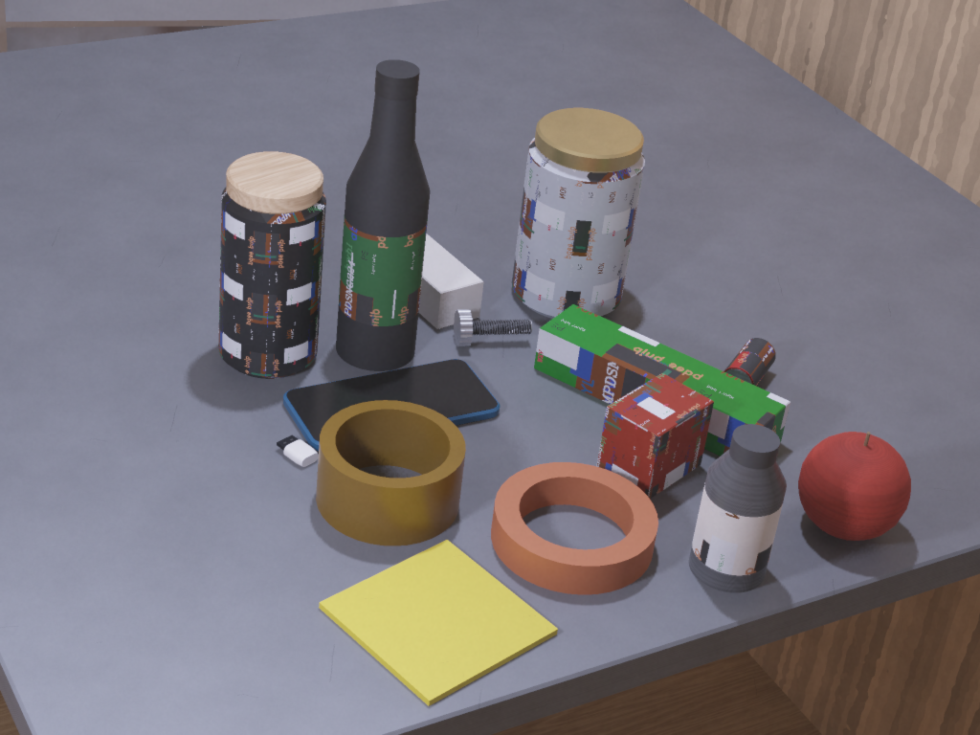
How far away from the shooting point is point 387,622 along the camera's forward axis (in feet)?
3.619

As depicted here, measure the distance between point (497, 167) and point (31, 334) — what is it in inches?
18.92

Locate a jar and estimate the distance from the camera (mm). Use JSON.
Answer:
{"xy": [271, 264], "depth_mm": 1252}

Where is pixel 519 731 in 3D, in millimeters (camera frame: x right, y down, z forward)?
(32, 405, 2000)

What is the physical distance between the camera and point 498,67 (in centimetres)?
180.3

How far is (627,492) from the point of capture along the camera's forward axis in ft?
3.952

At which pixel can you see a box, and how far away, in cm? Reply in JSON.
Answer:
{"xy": [656, 434], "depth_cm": 120.8}

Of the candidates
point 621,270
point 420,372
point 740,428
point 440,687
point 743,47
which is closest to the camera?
point 440,687

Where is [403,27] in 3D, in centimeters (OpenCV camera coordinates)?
(-9.0, -35.2, 186.1)

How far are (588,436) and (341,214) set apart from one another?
0.352 m

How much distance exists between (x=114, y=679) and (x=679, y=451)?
0.420m

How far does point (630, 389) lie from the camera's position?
1312 millimetres

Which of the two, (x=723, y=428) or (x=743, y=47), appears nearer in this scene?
(x=723, y=428)

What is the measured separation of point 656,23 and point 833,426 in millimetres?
735

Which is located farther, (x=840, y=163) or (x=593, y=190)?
(x=840, y=163)

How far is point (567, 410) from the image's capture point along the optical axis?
131.9 centimetres

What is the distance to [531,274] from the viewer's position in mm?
1406

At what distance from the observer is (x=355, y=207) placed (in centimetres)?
126.8

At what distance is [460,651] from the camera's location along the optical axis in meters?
1.089
